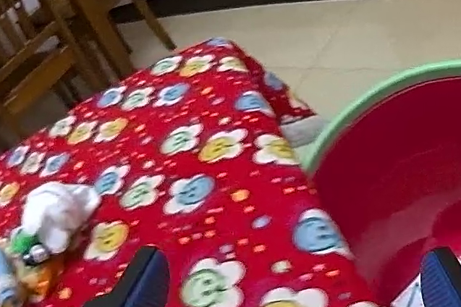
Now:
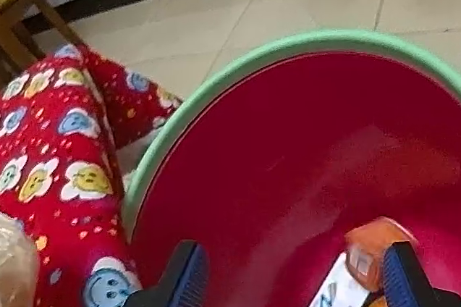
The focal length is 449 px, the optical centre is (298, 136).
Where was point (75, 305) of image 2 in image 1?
[284, 245]
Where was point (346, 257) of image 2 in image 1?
hidden
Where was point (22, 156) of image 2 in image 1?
[193, 124]
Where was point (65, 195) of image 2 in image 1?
[260, 160]
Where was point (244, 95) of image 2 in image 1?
[403, 103]
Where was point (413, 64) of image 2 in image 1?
out of view
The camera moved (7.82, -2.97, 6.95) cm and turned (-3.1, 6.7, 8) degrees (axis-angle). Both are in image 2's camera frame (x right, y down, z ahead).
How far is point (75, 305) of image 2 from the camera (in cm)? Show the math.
In image 1: (284, 245)
Lens distortion: too large to triangulate
Depth ≈ 18.4 cm
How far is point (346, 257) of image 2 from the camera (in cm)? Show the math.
In image 1: hidden, so can't triangulate
Depth ≈ 43.4 cm
